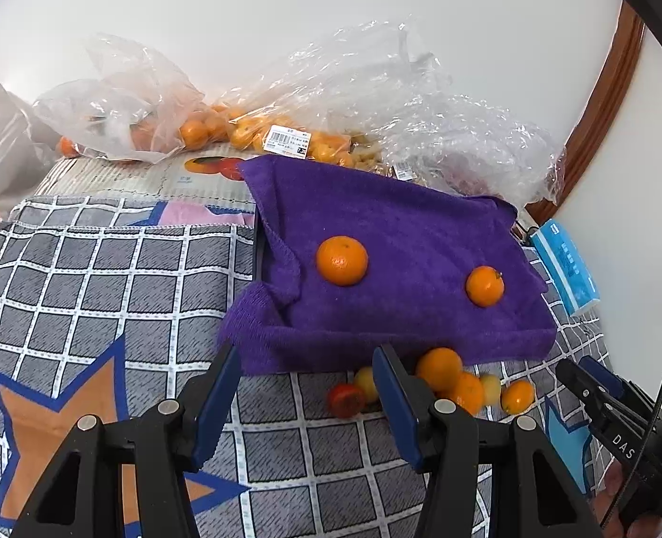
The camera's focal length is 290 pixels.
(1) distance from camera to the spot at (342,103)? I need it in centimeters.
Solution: Close to 33.5 centimeters.
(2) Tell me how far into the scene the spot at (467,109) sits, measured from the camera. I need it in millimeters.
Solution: 306 millimeters from the camera.
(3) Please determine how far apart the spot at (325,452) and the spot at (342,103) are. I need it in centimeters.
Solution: About 37.5 centimeters, straight-line.
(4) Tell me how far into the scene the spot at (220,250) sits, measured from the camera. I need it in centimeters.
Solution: It's roughly 22.2 centimeters from the lens.
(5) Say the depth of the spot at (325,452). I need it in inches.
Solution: Somewhere near 6.1 inches.
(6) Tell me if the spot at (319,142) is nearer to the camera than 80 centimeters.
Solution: Yes.
